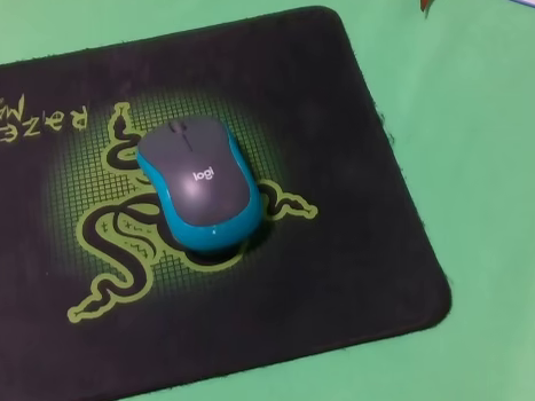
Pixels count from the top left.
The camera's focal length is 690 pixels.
Question: Is 20 in more than the distance from the fingertips to the mouse? Answer yes or no.
Answer: Yes

Question: How far must you still advance to be level with the green snake logo (inches)? Just the number.
Answer: 10.0

Question: With a tolerance of 2 in, is the gripper pointed at the green snake logo? Answer yes or no.
Answer: No

